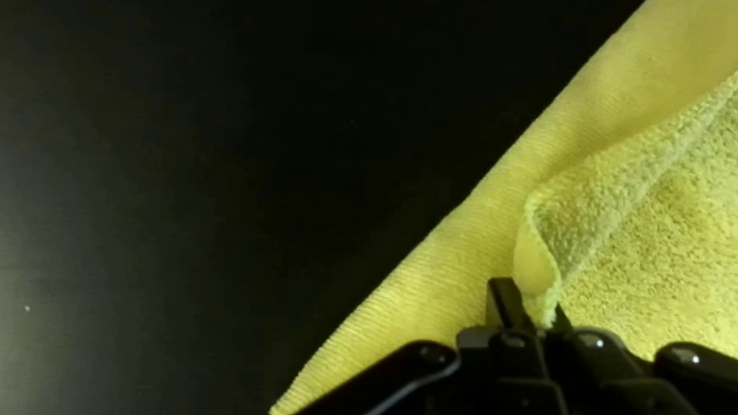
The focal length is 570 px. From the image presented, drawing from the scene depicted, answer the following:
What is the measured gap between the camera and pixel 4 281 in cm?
19.2

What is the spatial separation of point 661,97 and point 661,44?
0.020 m

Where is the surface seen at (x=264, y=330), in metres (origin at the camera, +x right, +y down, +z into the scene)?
(-0.037, 0.045, 0.209)

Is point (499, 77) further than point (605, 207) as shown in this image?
Yes

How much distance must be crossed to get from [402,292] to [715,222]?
0.377 ft

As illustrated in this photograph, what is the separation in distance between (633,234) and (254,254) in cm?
13.4

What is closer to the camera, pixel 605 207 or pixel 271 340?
pixel 605 207

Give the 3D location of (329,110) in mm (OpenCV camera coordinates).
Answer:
(-13, -33, 198)

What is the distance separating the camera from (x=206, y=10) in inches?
7.34

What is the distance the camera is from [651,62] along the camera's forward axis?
181mm

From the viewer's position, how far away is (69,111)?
18.6 cm

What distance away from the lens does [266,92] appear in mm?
193

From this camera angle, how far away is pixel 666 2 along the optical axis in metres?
0.188

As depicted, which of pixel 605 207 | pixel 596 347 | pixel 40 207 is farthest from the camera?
pixel 40 207

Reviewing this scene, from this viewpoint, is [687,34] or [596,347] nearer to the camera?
[596,347]

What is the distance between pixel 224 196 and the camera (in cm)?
19.7

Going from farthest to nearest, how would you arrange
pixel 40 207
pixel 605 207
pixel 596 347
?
pixel 40 207 → pixel 605 207 → pixel 596 347

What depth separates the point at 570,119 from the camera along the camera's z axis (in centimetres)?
18.5

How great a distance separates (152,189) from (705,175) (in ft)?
0.616

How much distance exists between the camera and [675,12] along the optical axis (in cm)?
18.4

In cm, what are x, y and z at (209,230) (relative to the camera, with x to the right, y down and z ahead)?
(-5.3, 0.8, 19.9)

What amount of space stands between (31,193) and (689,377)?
190mm

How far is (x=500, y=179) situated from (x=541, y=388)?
98 millimetres
